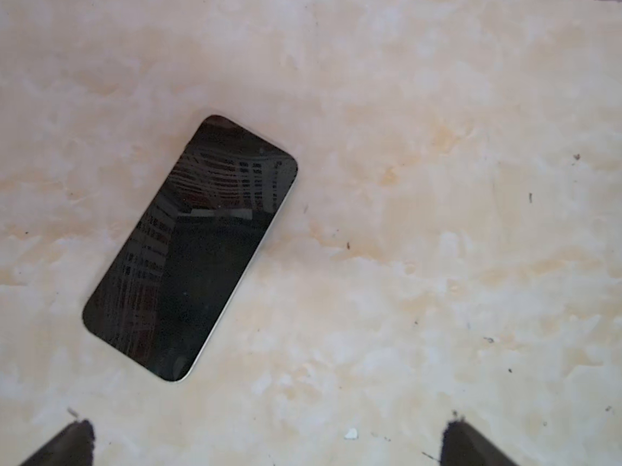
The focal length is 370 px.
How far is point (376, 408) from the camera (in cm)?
21.1
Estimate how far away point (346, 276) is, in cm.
22.8
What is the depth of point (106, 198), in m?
0.231
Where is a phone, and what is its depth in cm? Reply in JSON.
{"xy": [190, 247], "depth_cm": 21.9}
